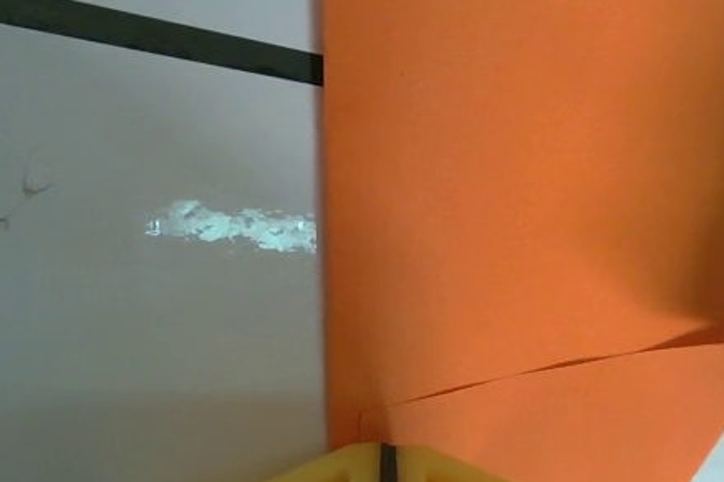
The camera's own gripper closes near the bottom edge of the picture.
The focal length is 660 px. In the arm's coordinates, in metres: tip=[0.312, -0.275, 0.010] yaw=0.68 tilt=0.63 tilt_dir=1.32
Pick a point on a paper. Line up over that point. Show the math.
Paper: pixel (549, 136)
Spot straight below the gripper: (379, 470)
Error right in the image ≈ 0.030 m
Error up in the image ≈ 0.049 m
Image right, in the arm's axes = (cos(yaw), sin(yaw)) = (cos(0.68), sin(0.68)) = (0.778, 0.629)
Image up, in the arm's axes = (-sin(yaw), cos(yaw)) = (-0.629, 0.778)
Move = error right × image right + error up × image up = 0.030 × (0.778, 0.629) + 0.049 × (-0.629, 0.778) = (-0.007, 0.057) m
Goal = tip + move = (0.312, -0.275) + (-0.007, 0.057) = (0.305, -0.218) m
Length of the move = √((-0.007)² + 0.057²) = 0.057 m
Lined up to begin with (within 0.02 m)? 0.057 ≥ 0.02, so no
